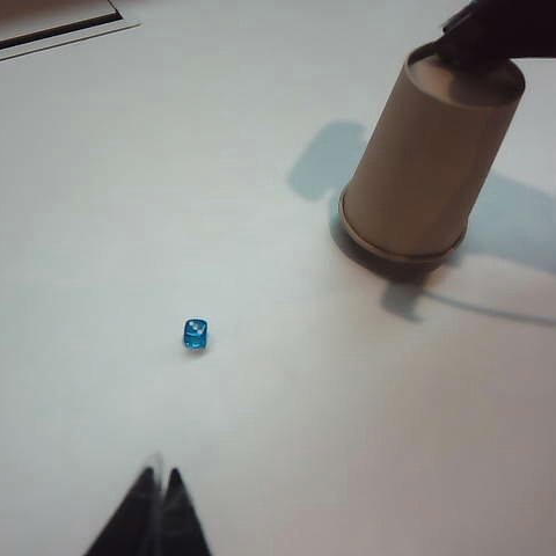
The gripper's remaining advance to be level with the tan paper cup is 185 mm.
Aligning the claw with the tan paper cup in the gripper frame takes 111 mm right and 5 mm up.
The distance from the fingertips to the bright blue die is 173 mm.
